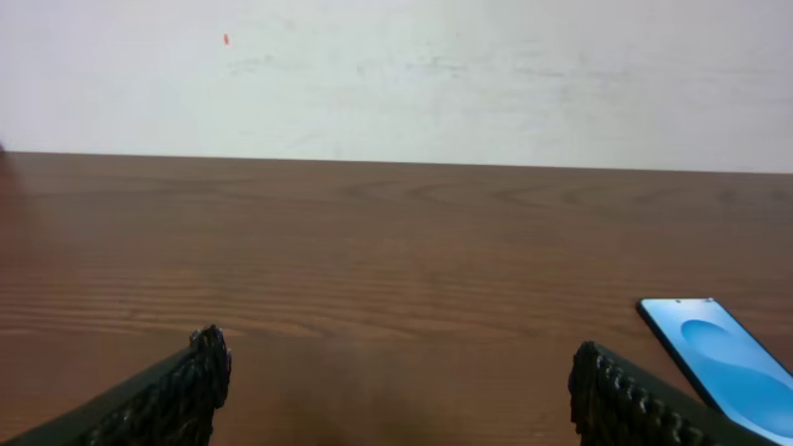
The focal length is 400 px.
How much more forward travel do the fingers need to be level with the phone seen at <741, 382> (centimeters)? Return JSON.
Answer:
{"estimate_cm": 13.6}
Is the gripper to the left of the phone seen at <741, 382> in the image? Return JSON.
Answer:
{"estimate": true}
